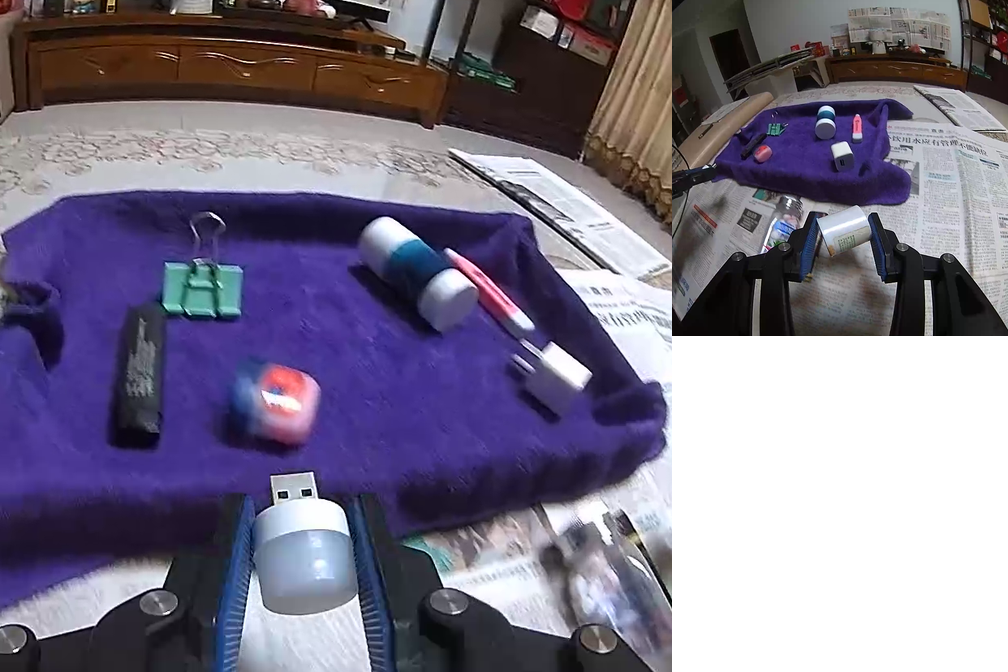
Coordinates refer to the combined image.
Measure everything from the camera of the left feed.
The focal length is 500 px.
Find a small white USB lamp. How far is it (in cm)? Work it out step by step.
Position in the image: (304, 548)
Edges: (254, 550), (350, 538)
Size in pixels = √((350 − 254)² + (550 − 538)²) = 97 px
Actual size ≈ 2.1 cm
Depth = focal length × actual size / size in pixels = 500 × 2.1 / 97 = 10.8 cm
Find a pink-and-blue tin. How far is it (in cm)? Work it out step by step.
Position in the image: (275, 398)
Edges: (231, 392), (317, 414)
Size in pixels = √((317 − 231)² + (414 − 392)²) = 89 px
Actual size ≈ 3.7 cm
Depth = focal length × actual size / size in pixels = 500 × 3.7 / 89 = 20.8 cm
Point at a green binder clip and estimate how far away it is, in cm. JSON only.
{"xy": [203, 288], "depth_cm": 25.9}
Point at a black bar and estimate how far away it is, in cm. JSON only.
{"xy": [141, 377], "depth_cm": 21.3}
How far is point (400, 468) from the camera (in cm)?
17.8
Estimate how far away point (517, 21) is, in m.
1.89
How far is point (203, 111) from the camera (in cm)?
170.4
